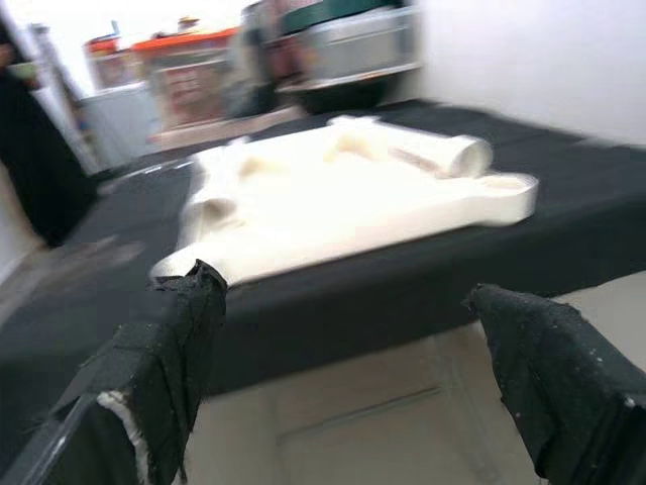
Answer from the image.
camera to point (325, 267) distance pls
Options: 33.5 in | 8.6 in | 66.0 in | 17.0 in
17.0 in
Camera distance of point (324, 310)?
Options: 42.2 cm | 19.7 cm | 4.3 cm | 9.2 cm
42.2 cm
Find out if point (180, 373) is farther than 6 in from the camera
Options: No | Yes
No
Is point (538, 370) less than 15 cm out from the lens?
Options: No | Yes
Yes
